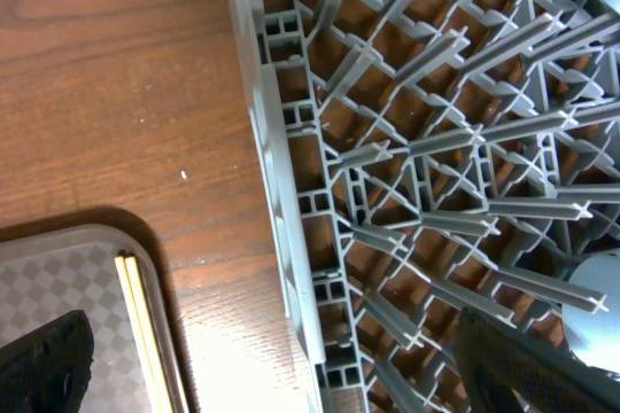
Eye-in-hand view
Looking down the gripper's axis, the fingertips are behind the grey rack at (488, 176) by 19.5 cm.
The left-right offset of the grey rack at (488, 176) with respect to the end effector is 16.9 cm right.
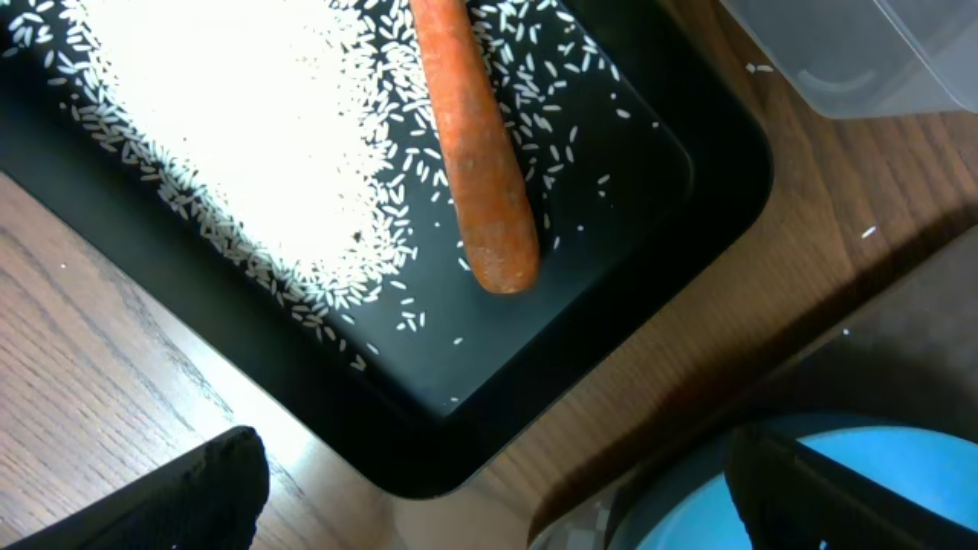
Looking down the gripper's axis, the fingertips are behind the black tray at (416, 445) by 9.1 cm.
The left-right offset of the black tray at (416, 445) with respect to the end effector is 3.3 cm left.
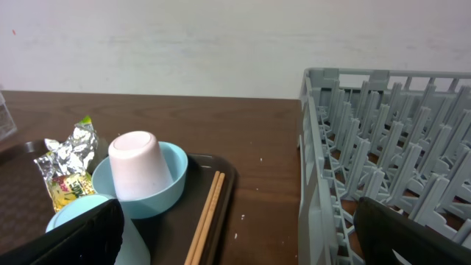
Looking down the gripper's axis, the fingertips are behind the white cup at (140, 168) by 16.0 cm.
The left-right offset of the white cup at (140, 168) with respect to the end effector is 10.8 cm left.
